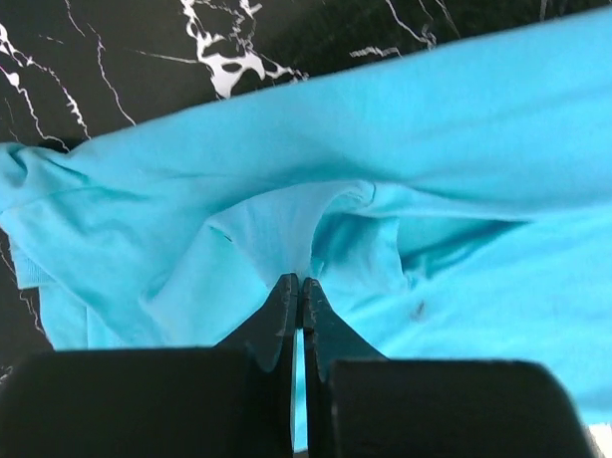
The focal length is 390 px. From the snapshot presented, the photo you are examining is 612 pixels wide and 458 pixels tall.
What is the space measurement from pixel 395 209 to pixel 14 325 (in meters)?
0.271

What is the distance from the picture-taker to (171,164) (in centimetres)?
19.8

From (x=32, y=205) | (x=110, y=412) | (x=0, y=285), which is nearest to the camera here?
(x=110, y=412)

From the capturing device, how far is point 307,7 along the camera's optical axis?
17.9cm

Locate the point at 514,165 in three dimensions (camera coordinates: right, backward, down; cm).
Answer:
(9.7, -17.9, -2.9)

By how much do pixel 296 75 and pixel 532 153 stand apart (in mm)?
116

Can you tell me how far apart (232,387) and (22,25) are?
0.254m

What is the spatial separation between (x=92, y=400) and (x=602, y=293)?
8.98 inches

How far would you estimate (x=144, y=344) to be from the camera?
22.7 cm

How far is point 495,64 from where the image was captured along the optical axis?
0.168 m

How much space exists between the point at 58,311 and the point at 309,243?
6.70 inches

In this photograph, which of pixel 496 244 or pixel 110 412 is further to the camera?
pixel 496 244

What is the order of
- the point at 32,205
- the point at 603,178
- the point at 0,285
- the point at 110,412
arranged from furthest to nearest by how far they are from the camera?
the point at 0,285 → the point at 32,205 → the point at 603,178 → the point at 110,412

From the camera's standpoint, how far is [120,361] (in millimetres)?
33

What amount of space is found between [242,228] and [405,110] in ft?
0.299

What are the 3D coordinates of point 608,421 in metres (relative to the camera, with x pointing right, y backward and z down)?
(0.163, -0.206, 0.104)

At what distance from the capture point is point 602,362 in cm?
19.8

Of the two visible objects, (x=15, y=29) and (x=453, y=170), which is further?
(x=15, y=29)

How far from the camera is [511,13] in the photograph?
166 mm

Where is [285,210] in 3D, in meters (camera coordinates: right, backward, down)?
(-0.009, -0.168, -0.008)

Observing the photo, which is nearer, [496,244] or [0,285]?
[496,244]

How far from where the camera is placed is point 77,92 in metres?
0.210

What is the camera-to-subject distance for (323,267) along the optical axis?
0.656 ft
